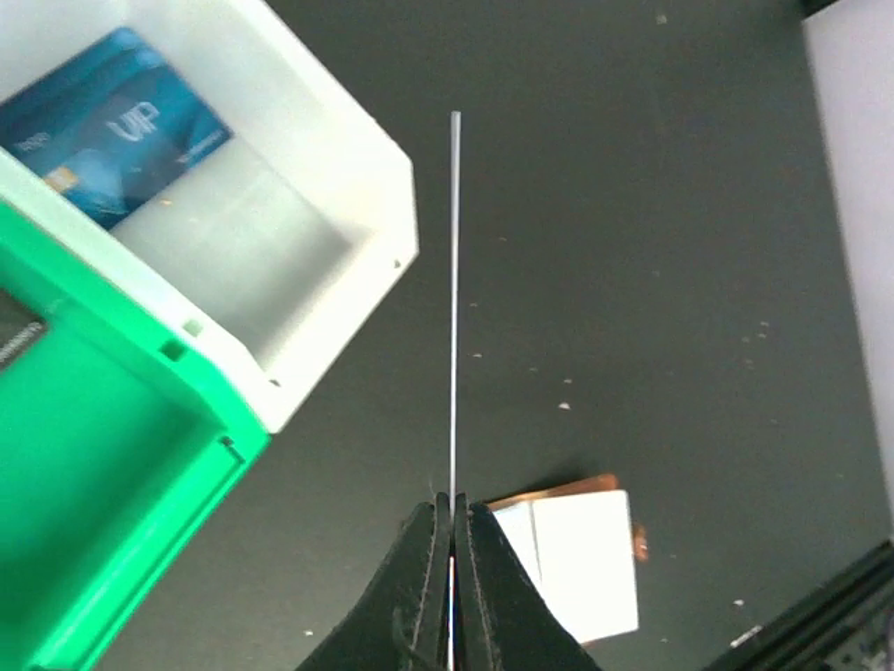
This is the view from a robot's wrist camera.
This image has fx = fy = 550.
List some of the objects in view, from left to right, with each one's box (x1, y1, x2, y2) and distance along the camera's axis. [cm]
1. white plastic box: [0, 0, 418, 432]; 28.1 cm
2. green plastic box: [0, 201, 270, 671]; 23.3 cm
3. blue bank card: [0, 28, 232, 229]; 24.1 cm
4. brown leather wallet: [488, 474, 648, 562]; 38.3 cm
5. white plastic box: [494, 491, 638, 644]; 34.8 cm
6. white plastic box: [805, 0, 894, 510]; 69.5 cm

